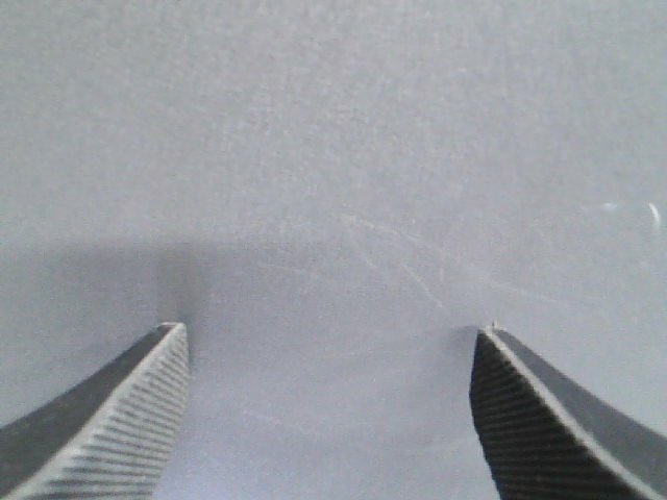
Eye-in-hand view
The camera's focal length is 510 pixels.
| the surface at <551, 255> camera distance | 12.5 cm. |
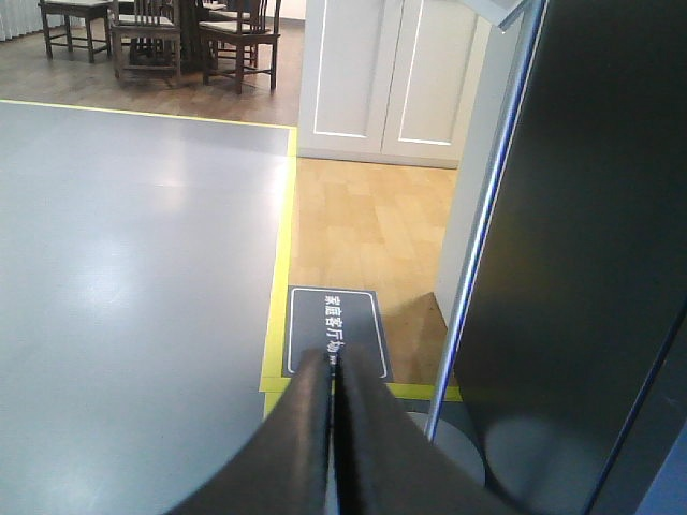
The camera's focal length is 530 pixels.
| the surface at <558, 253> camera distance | 92.8 cm. |
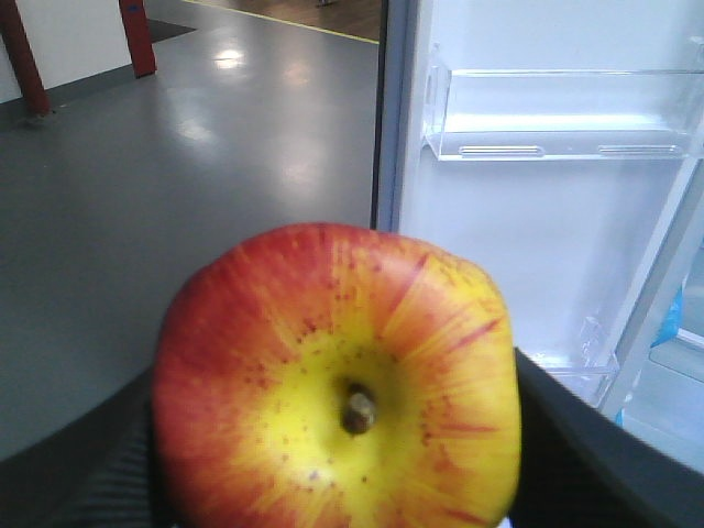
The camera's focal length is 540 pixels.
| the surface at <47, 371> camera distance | 168.7 cm. |
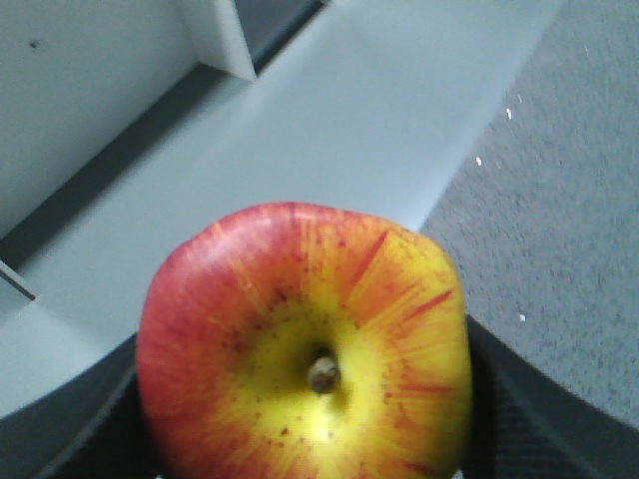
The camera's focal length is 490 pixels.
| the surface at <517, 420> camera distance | 7.4 cm. |
